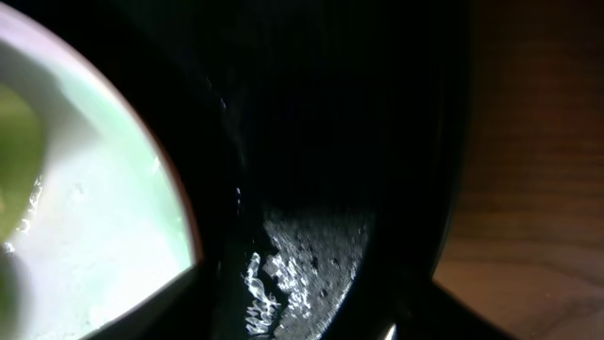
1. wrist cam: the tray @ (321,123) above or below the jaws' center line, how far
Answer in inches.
1.6 up
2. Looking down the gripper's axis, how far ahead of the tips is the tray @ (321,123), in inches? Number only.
1.3
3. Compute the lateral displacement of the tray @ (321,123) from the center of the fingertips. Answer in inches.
0.3 to the right
